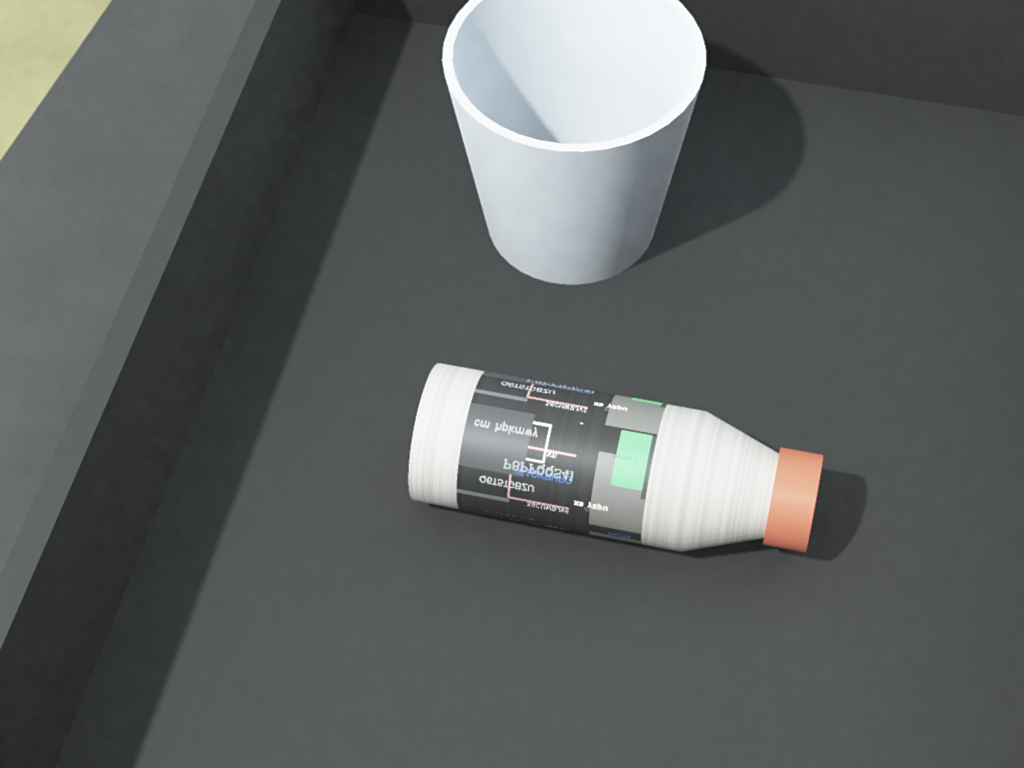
Compute the norm of the vector from the spot at pixel <755, 394> to the cup seen at <573, 99>. Measure in inches. Write numbers in words.
five inches
camera to the bottle seen at <604, 464> distance pls
Measure in inches. Write numbers in words.
twenty-four inches
Measure the spot at pixel <250, 752> to the bottle seen at <604, 464>, straight line. Measure in inches. Write numbers in words.
five inches
The cup seen at <573, 99> is how far from the camera? Measure in inches. Write numbers in words.
twenty-eight inches
